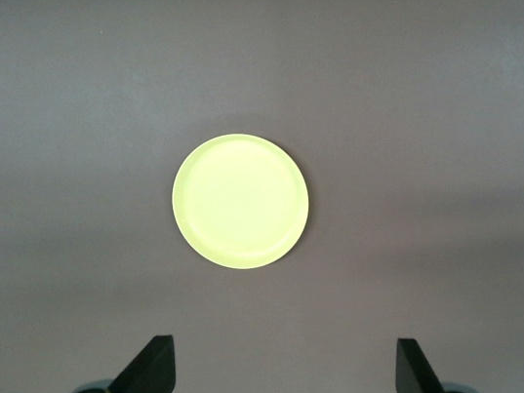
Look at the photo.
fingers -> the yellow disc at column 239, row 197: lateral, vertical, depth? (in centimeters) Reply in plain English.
I can touch the yellow disc at column 239, row 197 with my fingertips by moving 9.1 centimetres to the left, 3.4 centimetres up and 37.2 centimetres forward.
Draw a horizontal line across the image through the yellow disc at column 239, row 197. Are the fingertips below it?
Yes.
